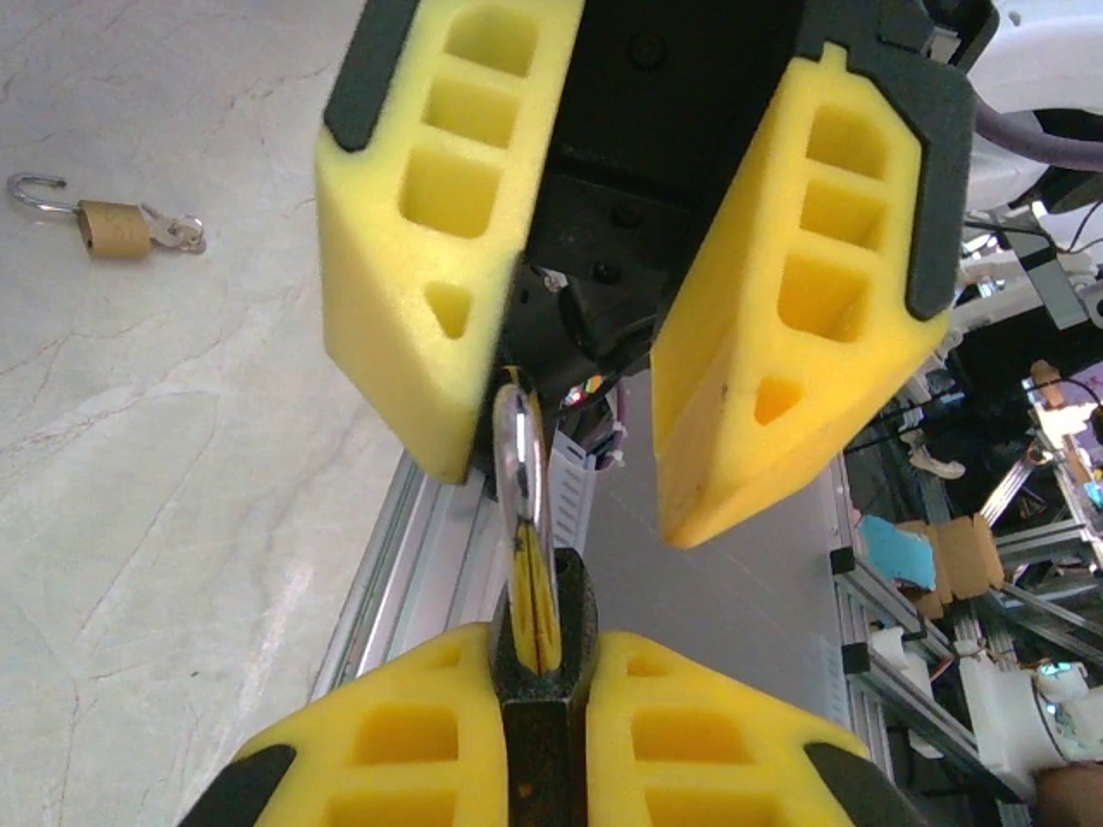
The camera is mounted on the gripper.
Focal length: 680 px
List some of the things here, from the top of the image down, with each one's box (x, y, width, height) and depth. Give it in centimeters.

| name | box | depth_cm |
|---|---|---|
| brass padlock | [7, 174, 198, 84] | 29.9 |
| cardboard box | [934, 515, 69, 85] | 288.6 |

